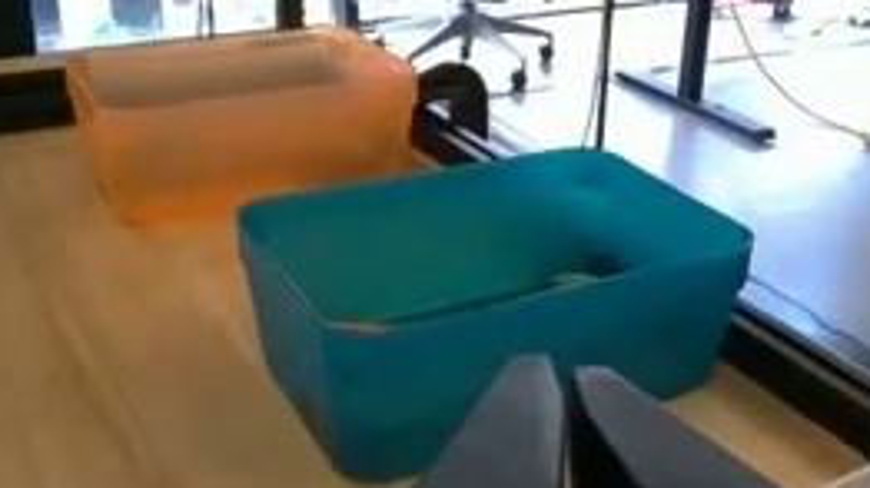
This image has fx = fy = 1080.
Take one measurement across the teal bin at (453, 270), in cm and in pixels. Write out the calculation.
Physical span ≈ 19.0 cm
Opposite edges: (265, 350), (746, 268)
Span in the image = √((746 − 265)² + (350 − 268)²) = 488 px
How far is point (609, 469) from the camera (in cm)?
8.4
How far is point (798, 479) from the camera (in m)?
0.39
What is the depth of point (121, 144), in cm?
56.0
